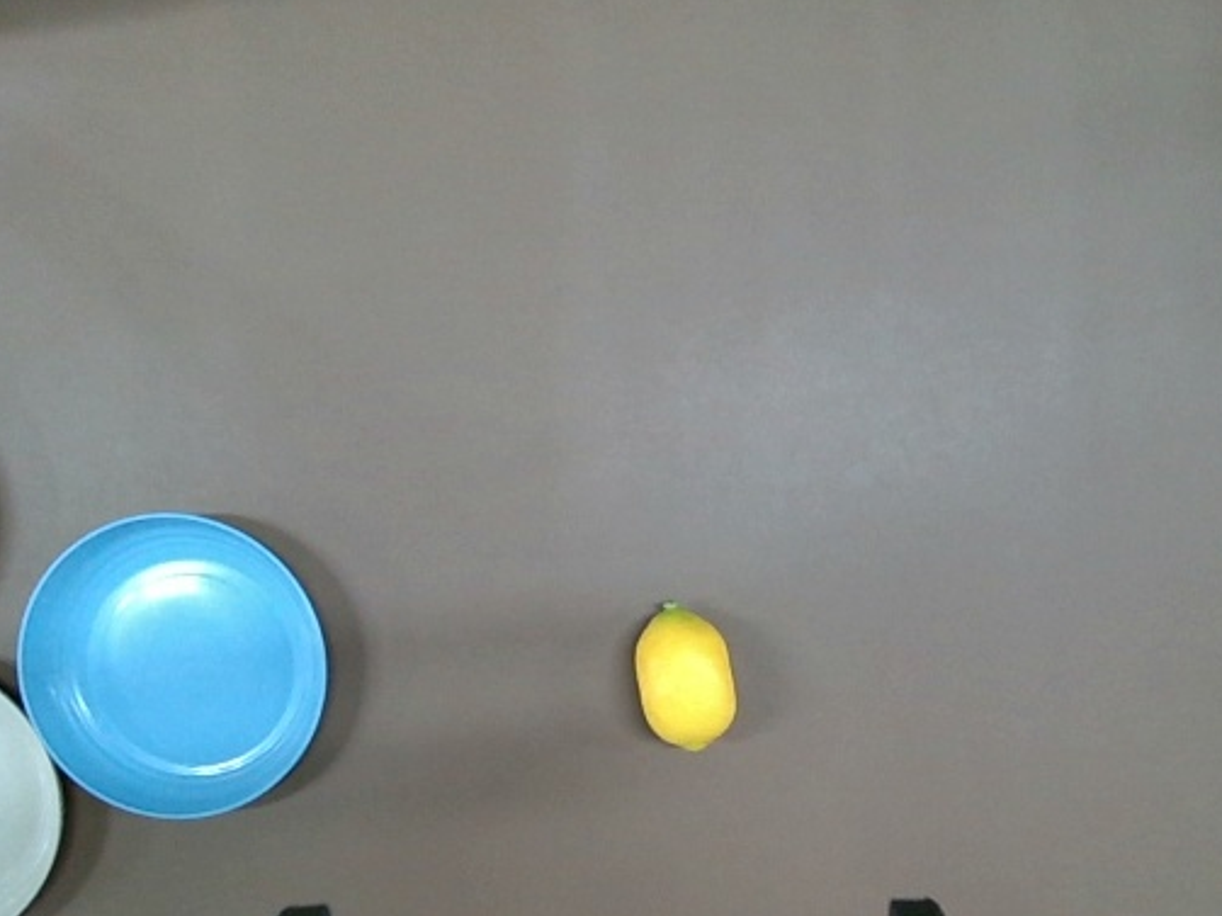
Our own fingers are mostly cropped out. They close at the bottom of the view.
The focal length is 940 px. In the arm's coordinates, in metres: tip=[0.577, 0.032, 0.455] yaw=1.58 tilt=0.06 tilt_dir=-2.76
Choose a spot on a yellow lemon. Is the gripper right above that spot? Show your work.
Yellow lemon: pixel (683, 676)
Going straight down, the gripper lands at: (666, 626)
Offset right in the image ≈ 0.011 m
Offset up in the image ≈ -0.028 m
Image right, in the arm's axes = (cos(yaw), sin(yaw)) = (cos(1.58), sin(1.58)) = (-0.009, 1.000)
Image up, in the arm's axes = (-sin(yaw), cos(yaw)) = (-1.000, -0.009)
Move = offset right * image right + offset up * image up = 0.011 * (-0.009, 1.000) + (-0.028) * (-1.000, -0.009) = (0.028, 0.011) m
Target = tip + move = (0.577, 0.032) + (0.028, 0.011) = (0.605, 0.043) m
Distance to move = sqrt(0.028^2 + 0.011^2) = 0.030 m
Lined up (within 0.02 m)? 0.030 >= 0.02, so no
